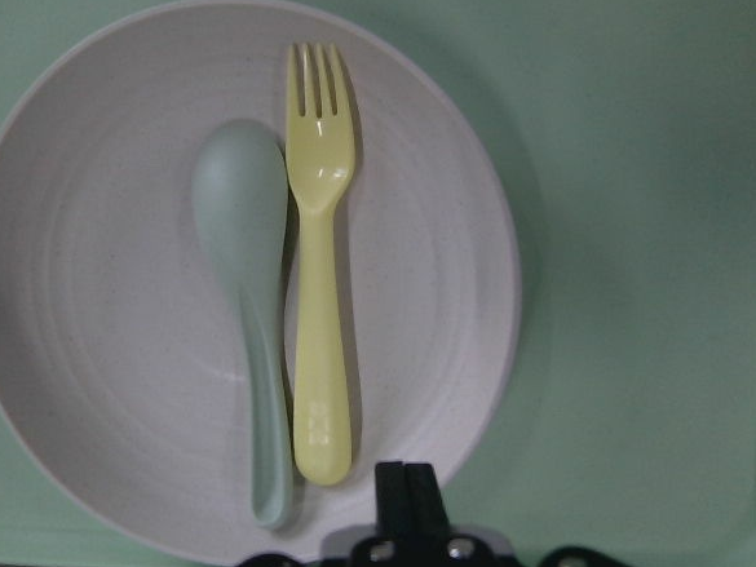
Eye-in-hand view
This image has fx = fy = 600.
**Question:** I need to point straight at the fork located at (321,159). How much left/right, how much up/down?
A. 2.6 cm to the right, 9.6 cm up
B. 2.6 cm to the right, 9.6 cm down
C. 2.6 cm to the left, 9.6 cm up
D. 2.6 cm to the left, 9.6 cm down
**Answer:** C.

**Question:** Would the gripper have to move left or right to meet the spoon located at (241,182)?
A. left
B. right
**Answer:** A.

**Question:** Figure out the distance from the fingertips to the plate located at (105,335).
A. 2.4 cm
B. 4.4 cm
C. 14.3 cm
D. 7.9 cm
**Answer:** C.

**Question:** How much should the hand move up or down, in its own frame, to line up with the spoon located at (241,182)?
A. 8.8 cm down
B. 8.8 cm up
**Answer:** B.

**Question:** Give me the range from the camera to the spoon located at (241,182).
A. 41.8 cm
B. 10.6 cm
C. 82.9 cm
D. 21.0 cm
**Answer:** D.

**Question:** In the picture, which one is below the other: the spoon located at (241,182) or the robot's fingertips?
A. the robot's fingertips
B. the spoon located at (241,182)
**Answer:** A.

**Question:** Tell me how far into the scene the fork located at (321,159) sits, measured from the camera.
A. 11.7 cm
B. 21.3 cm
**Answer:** B.

